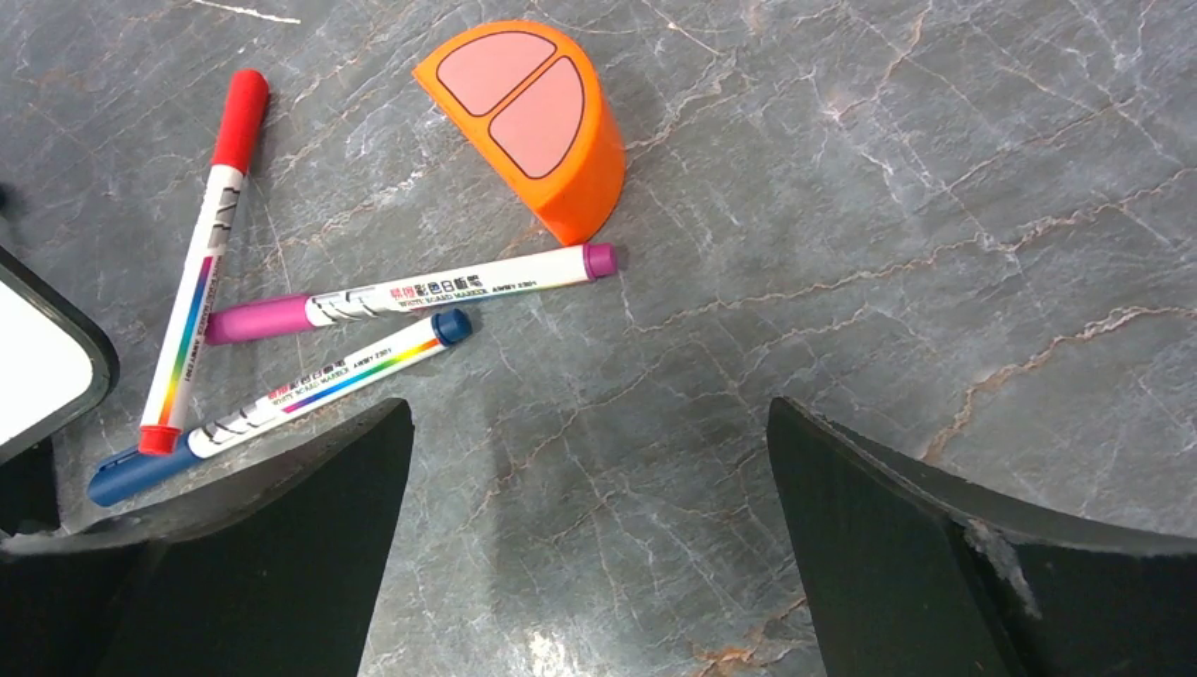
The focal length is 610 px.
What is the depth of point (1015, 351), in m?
0.146
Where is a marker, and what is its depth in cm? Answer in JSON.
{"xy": [168, 398], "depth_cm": 18.2}
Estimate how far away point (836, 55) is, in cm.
17.5
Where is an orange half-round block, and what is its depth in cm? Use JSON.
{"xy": [508, 78], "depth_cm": 16.5}
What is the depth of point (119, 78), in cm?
25.9
